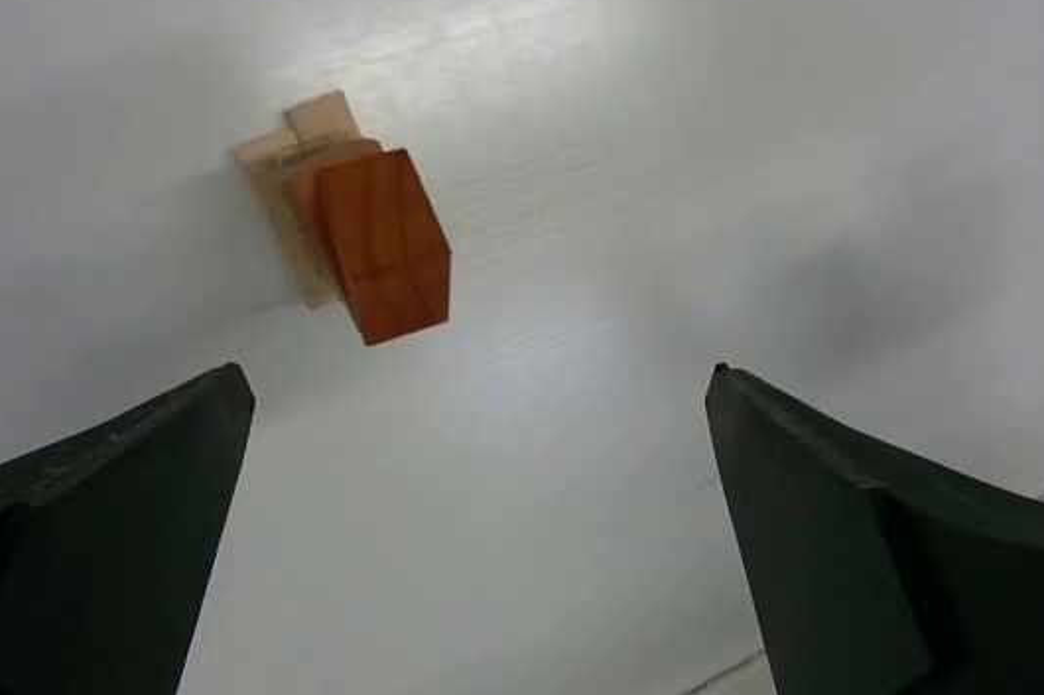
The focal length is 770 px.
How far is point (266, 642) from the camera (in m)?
0.37
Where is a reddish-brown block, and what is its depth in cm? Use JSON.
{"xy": [387, 245], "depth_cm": 24.5}
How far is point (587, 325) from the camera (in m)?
0.39
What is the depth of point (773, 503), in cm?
11.2
